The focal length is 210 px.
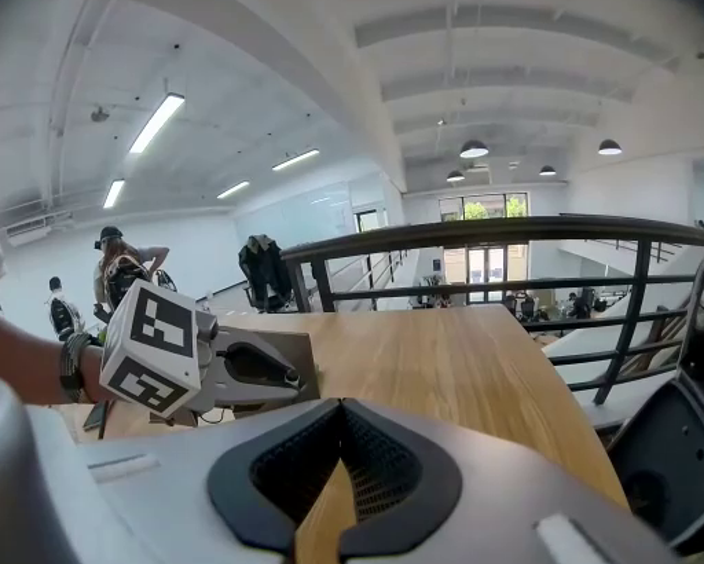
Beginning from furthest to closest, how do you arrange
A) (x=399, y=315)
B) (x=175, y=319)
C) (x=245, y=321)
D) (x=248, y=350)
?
(x=245, y=321)
(x=399, y=315)
(x=248, y=350)
(x=175, y=319)

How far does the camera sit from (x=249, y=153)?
4548mm

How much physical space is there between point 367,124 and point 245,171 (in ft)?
15.06

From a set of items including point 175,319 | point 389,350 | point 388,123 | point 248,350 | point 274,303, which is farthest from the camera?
point 388,123

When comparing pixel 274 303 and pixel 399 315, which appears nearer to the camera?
pixel 399 315

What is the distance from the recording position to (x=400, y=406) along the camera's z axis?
304 millimetres

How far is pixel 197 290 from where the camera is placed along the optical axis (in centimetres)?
529.8

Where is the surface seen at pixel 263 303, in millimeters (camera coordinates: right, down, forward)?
(-1030, 234, 2298)

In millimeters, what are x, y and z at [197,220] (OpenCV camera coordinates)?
(-4547, -1933, 5304)

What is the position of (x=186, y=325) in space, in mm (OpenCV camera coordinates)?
(-142, 34, 147)

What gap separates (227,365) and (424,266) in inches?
281.13

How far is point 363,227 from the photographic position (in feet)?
18.30

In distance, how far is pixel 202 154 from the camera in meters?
3.85

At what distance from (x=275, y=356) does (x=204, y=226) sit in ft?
23.15

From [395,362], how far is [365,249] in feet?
1.66

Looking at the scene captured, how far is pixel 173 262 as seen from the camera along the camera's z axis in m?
4.76

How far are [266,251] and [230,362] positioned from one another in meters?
2.03

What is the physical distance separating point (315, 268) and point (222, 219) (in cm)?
676.1

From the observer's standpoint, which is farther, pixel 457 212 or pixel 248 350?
pixel 457 212

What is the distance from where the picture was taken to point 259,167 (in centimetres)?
523.1

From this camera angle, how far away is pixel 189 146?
3317mm

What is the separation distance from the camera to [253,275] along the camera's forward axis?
2.14 metres

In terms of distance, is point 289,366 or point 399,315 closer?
point 289,366
